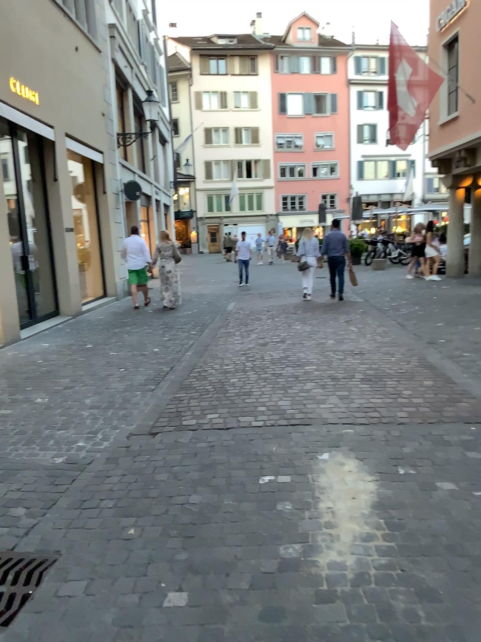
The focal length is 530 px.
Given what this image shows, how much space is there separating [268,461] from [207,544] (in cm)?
91

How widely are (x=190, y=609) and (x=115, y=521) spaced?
2.68 feet

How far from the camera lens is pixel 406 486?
111 inches

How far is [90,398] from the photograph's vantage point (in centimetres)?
472

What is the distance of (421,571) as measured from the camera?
210cm

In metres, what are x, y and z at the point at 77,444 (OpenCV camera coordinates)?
(-1.13, 0.90, 3.70)

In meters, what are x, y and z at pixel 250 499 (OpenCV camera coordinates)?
(0.06, 0.96, 2.77)

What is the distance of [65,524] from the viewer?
2.68 metres

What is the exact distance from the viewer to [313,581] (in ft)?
6.79

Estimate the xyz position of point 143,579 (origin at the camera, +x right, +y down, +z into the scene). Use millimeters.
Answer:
(-397, 1090, 2189)

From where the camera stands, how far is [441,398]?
13.9ft

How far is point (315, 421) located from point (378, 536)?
61.5 inches

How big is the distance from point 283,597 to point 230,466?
1233mm

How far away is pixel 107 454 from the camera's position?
3521mm

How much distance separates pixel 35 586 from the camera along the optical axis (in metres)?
2.21

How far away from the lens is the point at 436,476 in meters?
2.91
